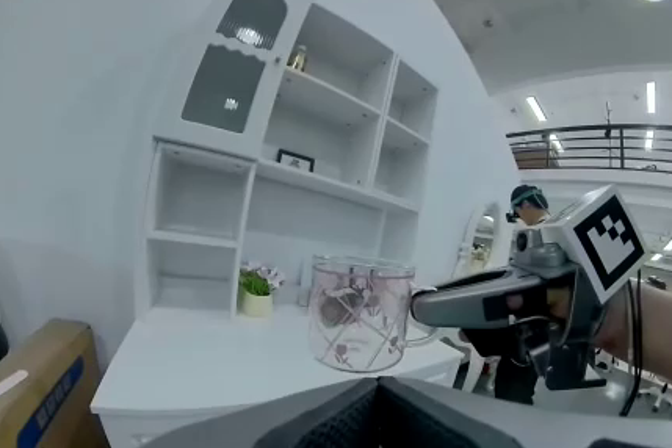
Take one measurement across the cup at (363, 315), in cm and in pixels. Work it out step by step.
True size ≈ 7.6 cm
Opposite edges: (309, 312), (406, 318)
Apparent size = √((406 - 309)² + (318 - 312)²) = 97 px
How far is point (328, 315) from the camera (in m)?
0.170
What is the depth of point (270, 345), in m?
0.612
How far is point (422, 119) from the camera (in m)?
1.044
